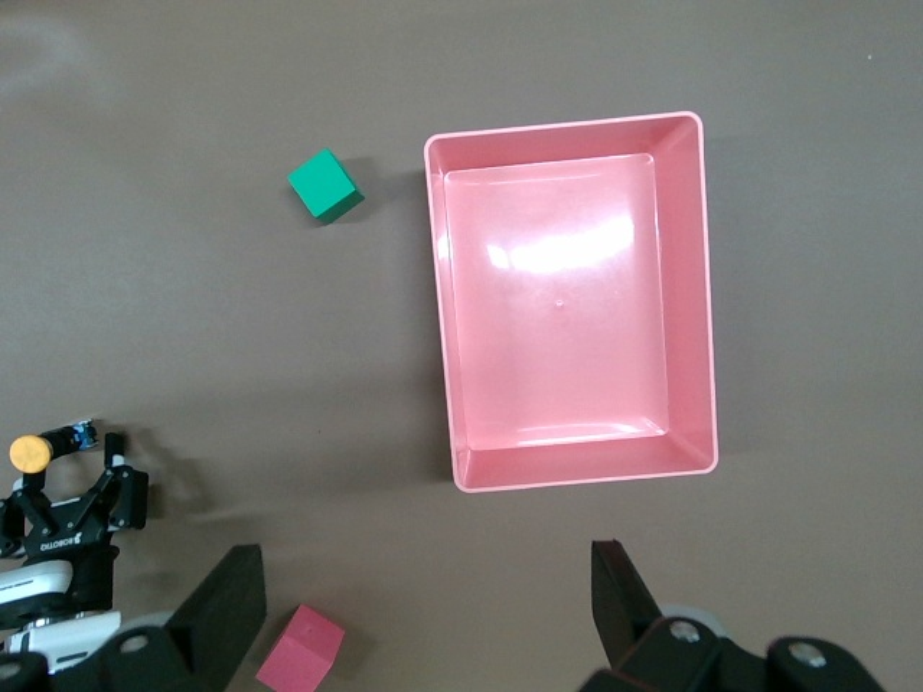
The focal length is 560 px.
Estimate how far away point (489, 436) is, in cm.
60.3
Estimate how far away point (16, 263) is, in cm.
59.3
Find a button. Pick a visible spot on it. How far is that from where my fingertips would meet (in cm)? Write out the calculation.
Where the fingertips would meet: pixel (428, 551), depth ≈ 16.4 cm
Button: pixel (29, 450), depth ≈ 49.8 cm
Ahead = object depth - fingertip depth = 49.8 - 16.4 = 33.4 cm
Right of the fingertips ≈ -38.2 cm
Down from the fingertips ≈ 3.2 cm
Total distance = sqrt(ahead^2 + right^2 + down^2) = sqrt(33.4^2 + (-38.2)^2 + 3.2^2) = 50.8 cm
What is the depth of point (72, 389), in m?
0.608
